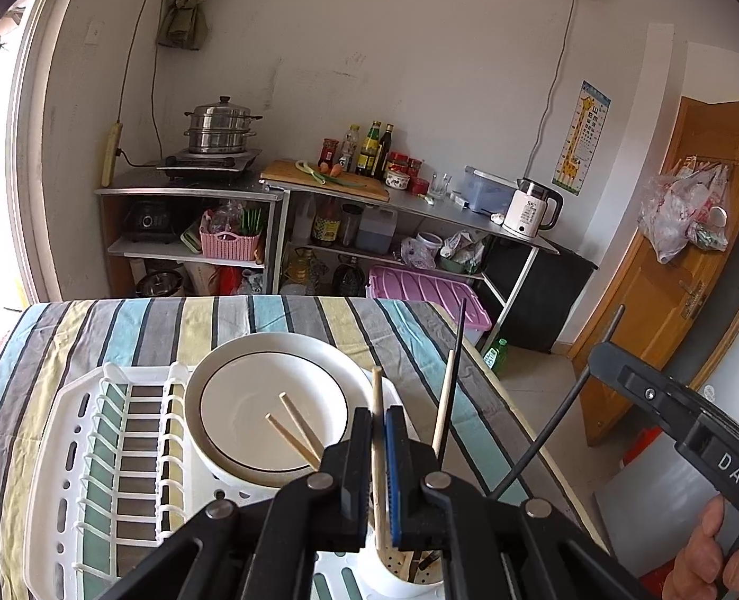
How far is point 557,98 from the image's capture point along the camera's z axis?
1249 mm

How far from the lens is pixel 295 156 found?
1.33 m

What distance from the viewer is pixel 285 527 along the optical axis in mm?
57

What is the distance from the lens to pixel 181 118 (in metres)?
1.13

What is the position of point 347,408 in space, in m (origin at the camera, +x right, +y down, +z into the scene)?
(-0.018, 0.085, 0.247)

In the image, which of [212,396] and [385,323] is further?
[385,323]

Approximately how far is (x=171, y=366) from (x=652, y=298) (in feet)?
6.08

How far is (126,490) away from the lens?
0.18m

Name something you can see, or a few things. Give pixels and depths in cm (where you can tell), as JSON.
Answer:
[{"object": "striped tablecloth", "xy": [133, 328], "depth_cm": 34.3}, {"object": "kettle", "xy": [532, 209], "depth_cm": 111.9}, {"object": "white plate", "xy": [270, 402], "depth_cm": 25.7}, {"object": "white utensil cup", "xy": [403, 577], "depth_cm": 14.5}, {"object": "wooden chopstick", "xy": [377, 408]}, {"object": "white dish rack", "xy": [64, 476]}]

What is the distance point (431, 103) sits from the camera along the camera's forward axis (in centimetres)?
126.9

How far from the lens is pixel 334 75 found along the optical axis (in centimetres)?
116.6

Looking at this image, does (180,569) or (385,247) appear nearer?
(180,569)

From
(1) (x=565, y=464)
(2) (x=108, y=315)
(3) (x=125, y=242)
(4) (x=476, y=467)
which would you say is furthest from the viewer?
(1) (x=565, y=464)

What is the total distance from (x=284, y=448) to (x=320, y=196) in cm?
124.9

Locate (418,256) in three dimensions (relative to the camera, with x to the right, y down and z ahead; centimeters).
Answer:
(22.4, -19.9, 147.1)

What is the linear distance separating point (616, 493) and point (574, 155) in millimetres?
1698

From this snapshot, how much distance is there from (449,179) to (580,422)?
4.648ft

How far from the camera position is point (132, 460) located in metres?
0.21
